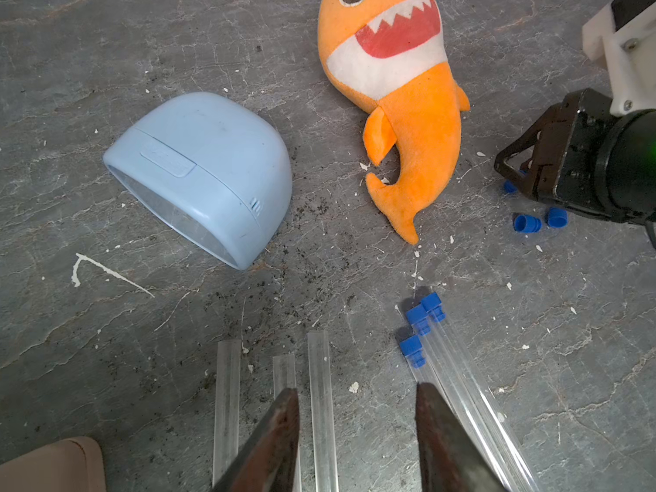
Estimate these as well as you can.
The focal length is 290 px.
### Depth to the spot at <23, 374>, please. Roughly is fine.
roughly 22 cm

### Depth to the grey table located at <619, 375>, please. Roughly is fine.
roughly 22 cm

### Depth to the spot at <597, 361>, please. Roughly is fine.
roughly 22 cm

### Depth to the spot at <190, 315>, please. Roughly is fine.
roughly 23 cm

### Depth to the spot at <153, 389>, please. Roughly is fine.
roughly 22 cm

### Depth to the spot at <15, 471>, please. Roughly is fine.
roughly 18 cm

